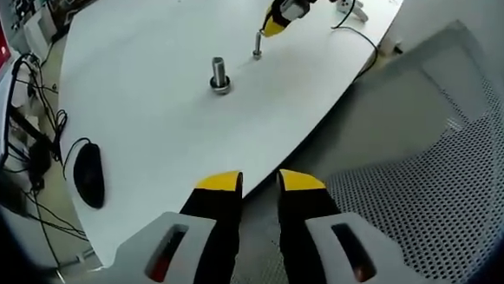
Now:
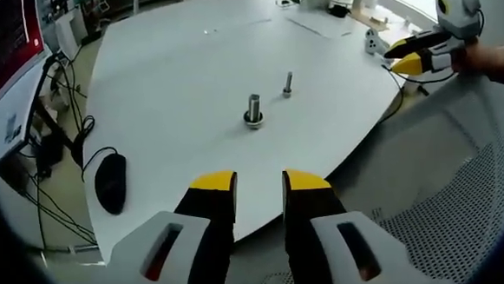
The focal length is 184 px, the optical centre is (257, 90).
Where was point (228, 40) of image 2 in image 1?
[192, 9]
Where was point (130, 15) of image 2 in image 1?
[96, 0]
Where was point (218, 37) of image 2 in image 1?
[181, 7]
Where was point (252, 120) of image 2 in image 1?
[218, 85]
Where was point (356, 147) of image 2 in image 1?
[333, 106]
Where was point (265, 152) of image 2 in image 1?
[236, 118]
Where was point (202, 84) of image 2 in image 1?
[167, 56]
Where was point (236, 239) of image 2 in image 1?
hidden
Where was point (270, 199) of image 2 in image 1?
[245, 168]
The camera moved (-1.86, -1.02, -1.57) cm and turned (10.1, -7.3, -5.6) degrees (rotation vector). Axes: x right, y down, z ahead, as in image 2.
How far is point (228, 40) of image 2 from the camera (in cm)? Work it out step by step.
Same point in image 1: (192, 9)
Lens distortion: too large to triangulate
Estimated depth ≈ 59.7 cm
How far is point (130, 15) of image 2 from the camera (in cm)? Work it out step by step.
Same point in image 1: (96, 0)
Lens distortion: too large to triangulate
Estimated depth ≈ 345.5 cm
